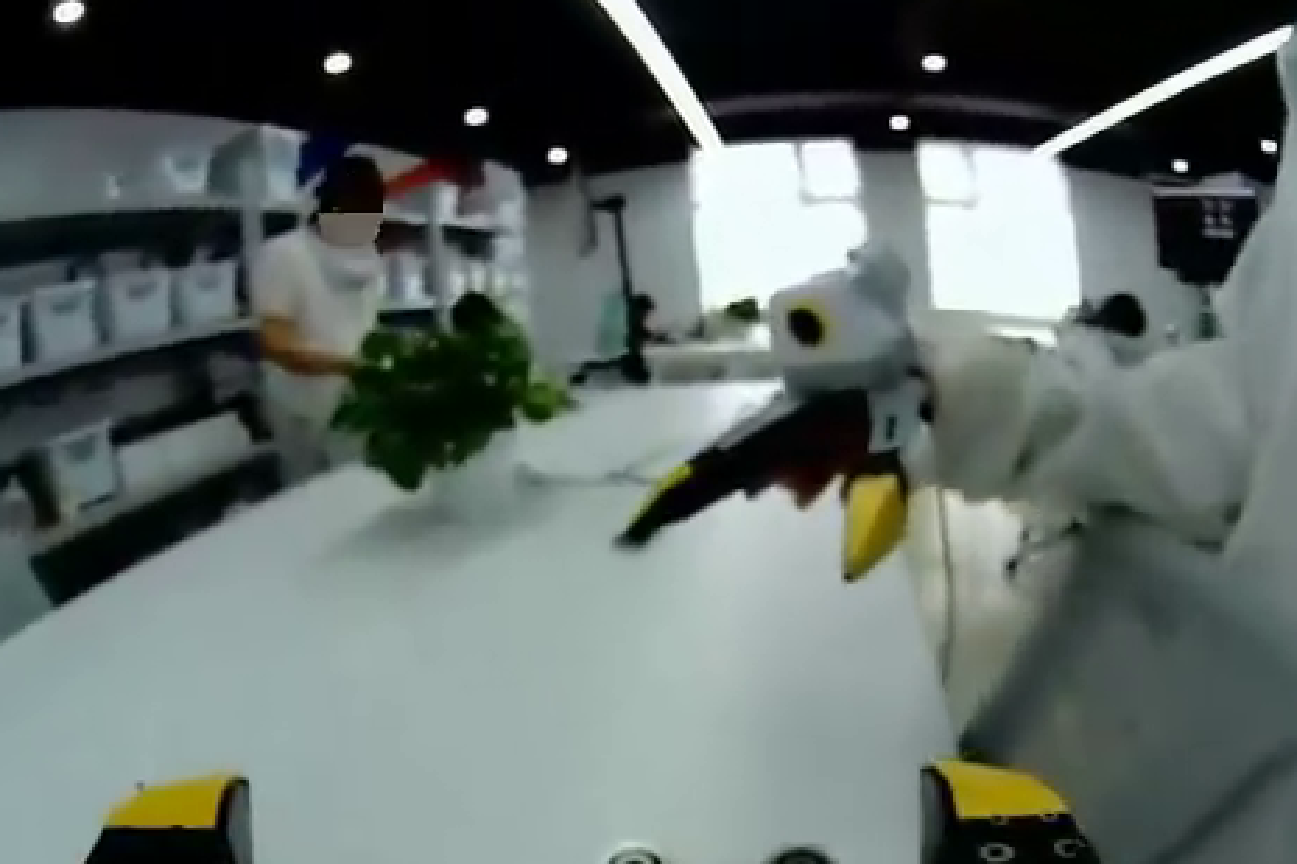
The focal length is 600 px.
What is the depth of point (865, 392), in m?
0.293
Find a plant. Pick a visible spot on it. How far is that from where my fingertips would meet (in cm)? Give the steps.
Where the fingertips would meet: at (593, 783), depth ≈ 11.6 cm
Plant: at (434, 392), depth ≈ 79.4 cm
Forward = object depth − fingertip depth = 79.4 − 11.6 = 67.8 cm
Right of the fingertips ≈ -19.9 cm
Down from the fingertips ≈ -21.4 cm
Distance = √(forward² + right² + down²) = √(67.8² + (-19.9)² + (-21.4)²) = 73.8 cm
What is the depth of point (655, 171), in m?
4.906
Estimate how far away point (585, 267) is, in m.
5.022
